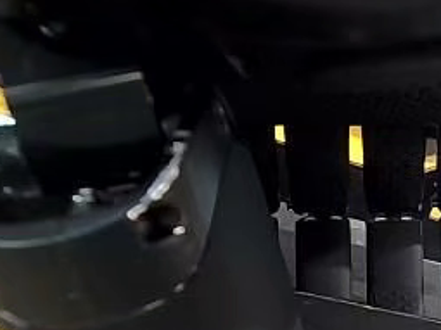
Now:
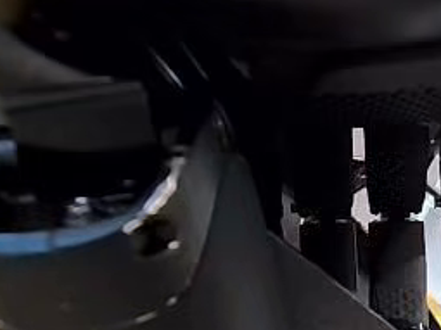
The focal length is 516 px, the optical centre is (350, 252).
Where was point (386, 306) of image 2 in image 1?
on the gripper
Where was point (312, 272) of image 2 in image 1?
on the gripper
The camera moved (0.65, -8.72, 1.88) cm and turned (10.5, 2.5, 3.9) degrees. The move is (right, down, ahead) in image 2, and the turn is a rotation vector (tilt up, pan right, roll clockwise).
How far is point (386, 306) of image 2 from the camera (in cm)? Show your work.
Match in image 1: it moves with the camera, so can't triangulate
Estimated depth ≈ 11.9 cm
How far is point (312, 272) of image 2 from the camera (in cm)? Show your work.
Match in image 1: it moves with the camera, so can't triangulate
Estimated depth ≈ 7.8 cm
